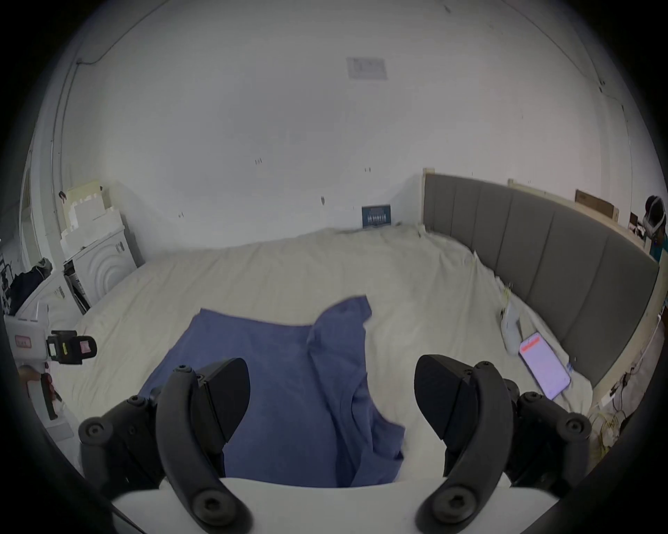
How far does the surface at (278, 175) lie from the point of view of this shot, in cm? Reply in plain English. It's roughly 102.0 cm from the lens.
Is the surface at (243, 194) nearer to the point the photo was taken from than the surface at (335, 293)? No.
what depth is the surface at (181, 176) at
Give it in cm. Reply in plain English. That's 94.5 cm.
